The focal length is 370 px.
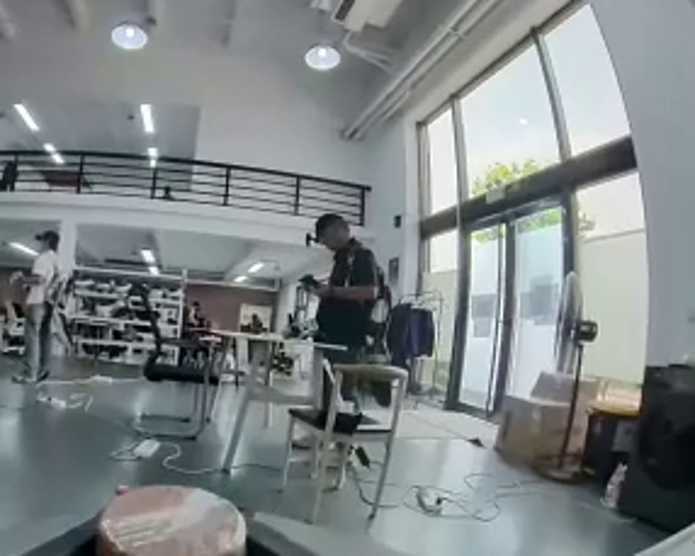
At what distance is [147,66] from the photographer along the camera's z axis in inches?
218.32

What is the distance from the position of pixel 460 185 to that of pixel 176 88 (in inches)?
196.28

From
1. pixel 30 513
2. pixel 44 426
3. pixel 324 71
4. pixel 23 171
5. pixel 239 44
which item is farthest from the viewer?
pixel 324 71

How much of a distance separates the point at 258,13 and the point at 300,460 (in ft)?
21.609

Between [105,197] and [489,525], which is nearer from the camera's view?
[489,525]

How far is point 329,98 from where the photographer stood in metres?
7.197

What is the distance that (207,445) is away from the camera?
206.8 cm

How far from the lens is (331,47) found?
211.02 inches

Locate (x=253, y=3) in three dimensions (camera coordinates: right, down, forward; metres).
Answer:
(-1.110, -4.527, 5.296)

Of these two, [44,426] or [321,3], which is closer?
[44,426]

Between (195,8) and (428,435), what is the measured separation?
23.073ft

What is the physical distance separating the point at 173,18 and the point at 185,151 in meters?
2.584

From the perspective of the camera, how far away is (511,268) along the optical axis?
4887 millimetres

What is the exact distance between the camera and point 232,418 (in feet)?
9.550

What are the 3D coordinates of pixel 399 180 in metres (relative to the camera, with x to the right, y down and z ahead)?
(0.929, -1.643, 6.615)

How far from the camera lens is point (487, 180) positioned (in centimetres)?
537.8

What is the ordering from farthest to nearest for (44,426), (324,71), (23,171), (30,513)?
(324,71) > (23,171) > (44,426) > (30,513)

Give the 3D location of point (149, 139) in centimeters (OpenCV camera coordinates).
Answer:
(-365.3, -290.0, 632.6)

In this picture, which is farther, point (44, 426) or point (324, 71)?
point (324, 71)

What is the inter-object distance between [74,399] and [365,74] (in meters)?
7.309

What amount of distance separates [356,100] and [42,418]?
25.158 feet

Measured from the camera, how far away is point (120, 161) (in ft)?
18.069

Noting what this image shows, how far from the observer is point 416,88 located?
6.131 meters
